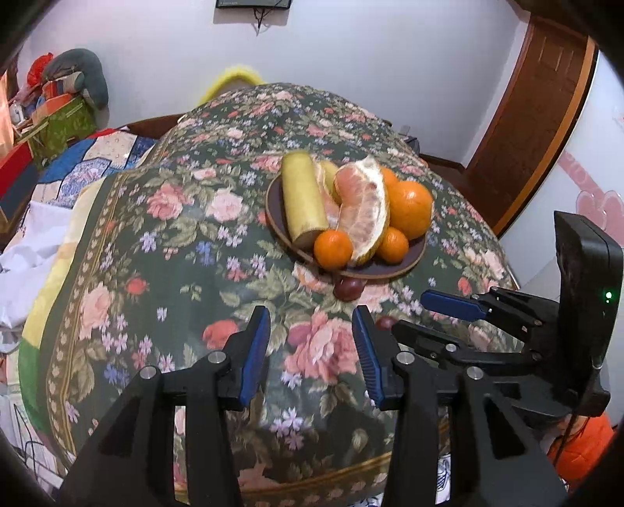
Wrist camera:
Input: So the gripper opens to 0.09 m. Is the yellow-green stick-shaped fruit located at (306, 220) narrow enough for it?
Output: Yes
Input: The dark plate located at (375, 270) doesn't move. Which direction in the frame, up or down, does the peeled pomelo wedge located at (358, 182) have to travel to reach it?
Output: Down
